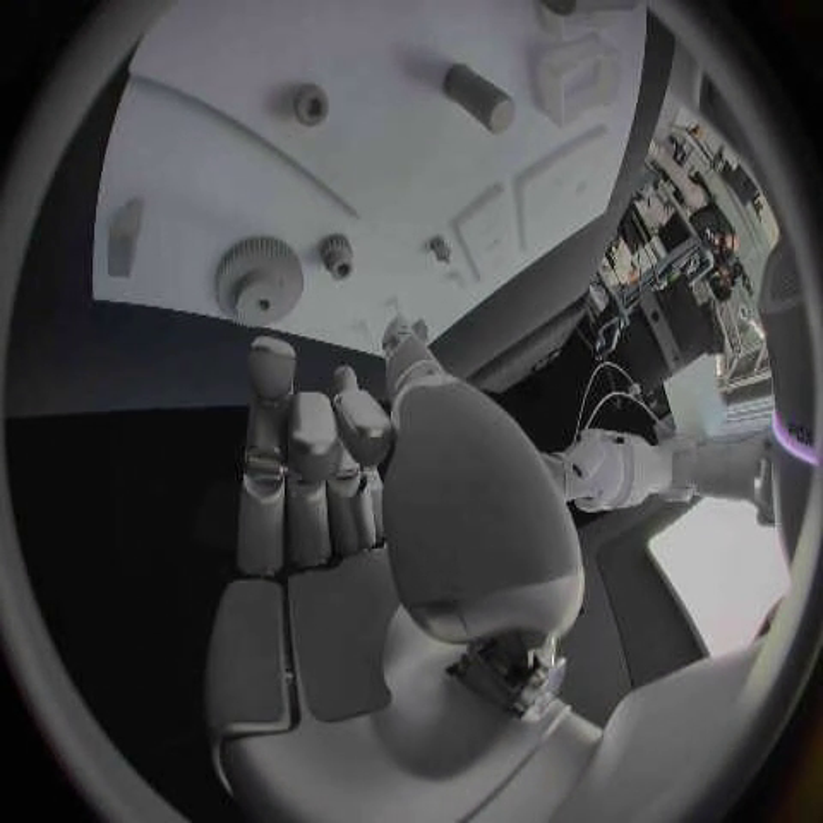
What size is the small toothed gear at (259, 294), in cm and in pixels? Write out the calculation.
True span: about 4.8 cm
Edge pixels: (259, 237), (259, 326)
Span in the image = 326 - 237 = 89 px
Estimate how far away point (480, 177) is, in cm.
13.4
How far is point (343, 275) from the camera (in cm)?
14.9
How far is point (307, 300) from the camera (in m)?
0.176
